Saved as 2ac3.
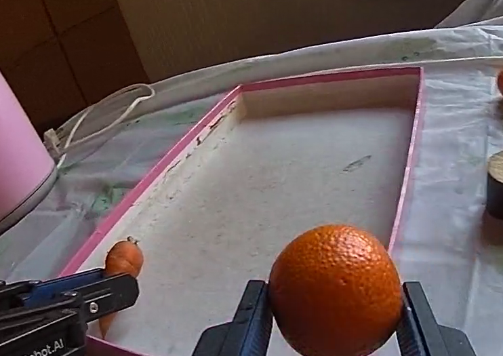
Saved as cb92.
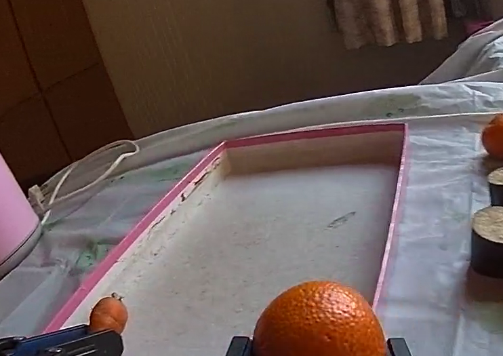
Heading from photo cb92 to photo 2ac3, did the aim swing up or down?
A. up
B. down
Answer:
B.
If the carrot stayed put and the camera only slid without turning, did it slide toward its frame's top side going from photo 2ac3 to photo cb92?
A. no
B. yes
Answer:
B.
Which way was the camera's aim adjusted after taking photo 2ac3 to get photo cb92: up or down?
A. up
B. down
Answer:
A.
